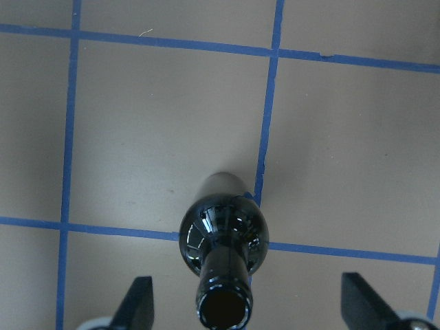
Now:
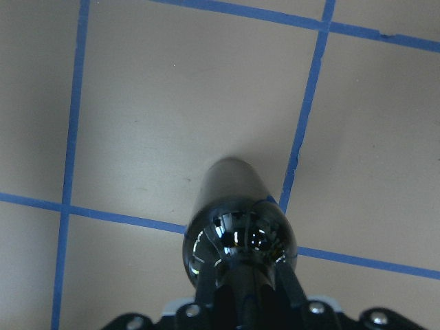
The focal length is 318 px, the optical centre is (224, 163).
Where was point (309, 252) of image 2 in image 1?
[284, 247]
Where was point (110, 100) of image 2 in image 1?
[99, 128]
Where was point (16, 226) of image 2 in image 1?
[20, 246]
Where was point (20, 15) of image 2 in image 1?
[19, 62]
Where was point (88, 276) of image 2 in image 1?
[87, 287]
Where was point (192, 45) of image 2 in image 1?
[166, 76]
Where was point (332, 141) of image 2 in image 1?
[292, 147]
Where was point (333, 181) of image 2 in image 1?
[297, 181]
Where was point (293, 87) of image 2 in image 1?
[254, 105]
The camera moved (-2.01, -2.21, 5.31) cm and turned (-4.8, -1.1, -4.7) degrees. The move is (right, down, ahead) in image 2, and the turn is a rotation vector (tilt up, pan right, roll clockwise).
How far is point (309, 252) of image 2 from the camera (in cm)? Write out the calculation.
In image 1: (284, 247)
Lens distortion: small
Without the rotation = (284, 247) rotated by (4.8, 1.1, 4.7) degrees = (283, 224)
Parallax in y = 224 - 252 = -28 px
Pixels from centre = 224 - 163 = 61 px
Depth = (focal length * move down - pixels from centre * move ahead) / parallax = (318 * (-2.21) - 61 * 5.31) / (-28) = (-702.78 - 323.91) / (-28) = -1026.69 / (-28) = 36.7 cm
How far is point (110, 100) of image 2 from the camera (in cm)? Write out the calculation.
In image 1: (99, 128)
Lens distortion: small
Without the rotation = (99, 128) rotated by (4.8, 1.1, 4.7) degrees = (109, 91)
Parallax in y = 91 - 100 = -9 px, too small to triangulate
Depth by eye ~ 33.7 cm
